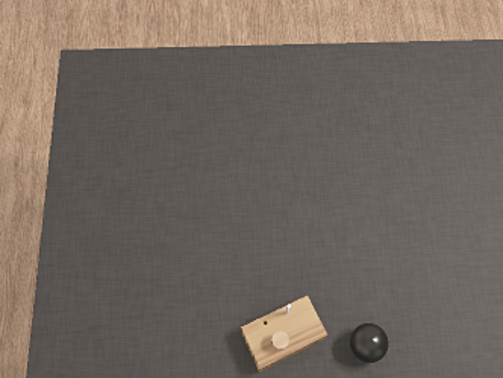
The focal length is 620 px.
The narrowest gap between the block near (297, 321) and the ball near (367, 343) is 0.026 m.
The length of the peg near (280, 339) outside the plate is 0.016 m.
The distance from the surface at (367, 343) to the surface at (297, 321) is 0.080 m.
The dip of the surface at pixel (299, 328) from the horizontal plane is 0°.
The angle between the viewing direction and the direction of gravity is 23°.
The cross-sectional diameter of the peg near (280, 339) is 0.018 m.
